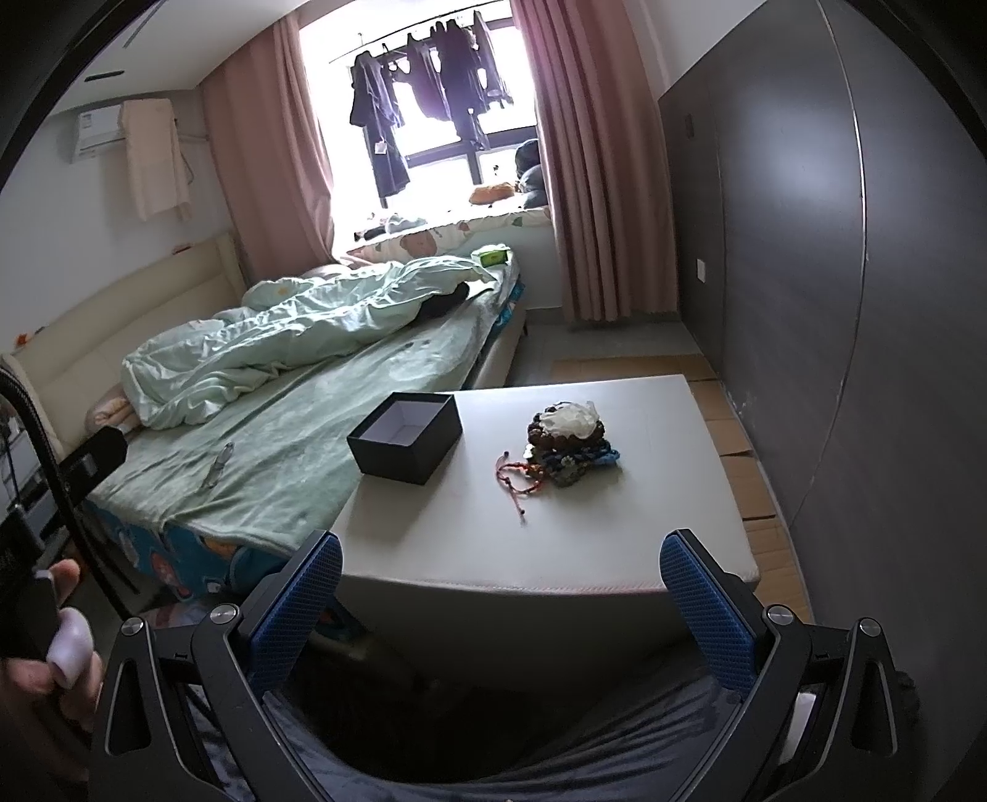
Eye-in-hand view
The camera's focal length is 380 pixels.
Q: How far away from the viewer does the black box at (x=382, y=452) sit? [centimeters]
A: 43.6 cm
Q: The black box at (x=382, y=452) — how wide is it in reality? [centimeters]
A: 14.6 cm
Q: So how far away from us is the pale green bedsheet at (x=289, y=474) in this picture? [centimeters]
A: 51.4 cm
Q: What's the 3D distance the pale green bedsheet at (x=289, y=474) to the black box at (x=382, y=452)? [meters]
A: 0.201 m
